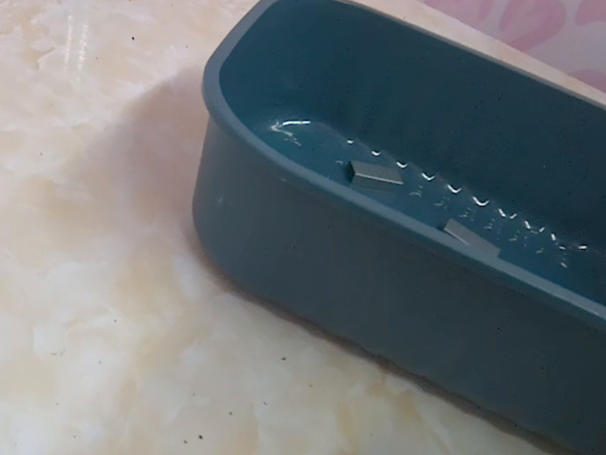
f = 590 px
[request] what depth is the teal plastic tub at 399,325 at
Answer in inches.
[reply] 8.6 in
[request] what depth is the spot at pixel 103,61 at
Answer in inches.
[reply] 12.9 in
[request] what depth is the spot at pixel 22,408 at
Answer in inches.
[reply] 6.5 in
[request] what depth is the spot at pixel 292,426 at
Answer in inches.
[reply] 7.9 in
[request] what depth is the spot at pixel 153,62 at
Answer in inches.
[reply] 13.7 in
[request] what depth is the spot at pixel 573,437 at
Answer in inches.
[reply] 9.1 in
